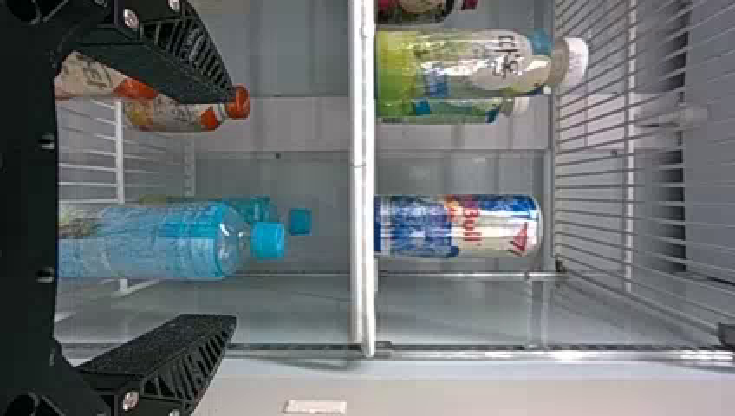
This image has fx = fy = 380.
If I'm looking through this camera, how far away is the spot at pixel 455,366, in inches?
10.6
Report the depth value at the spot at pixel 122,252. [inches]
11.6
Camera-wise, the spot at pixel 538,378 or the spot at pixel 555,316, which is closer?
spot at pixel 538,378
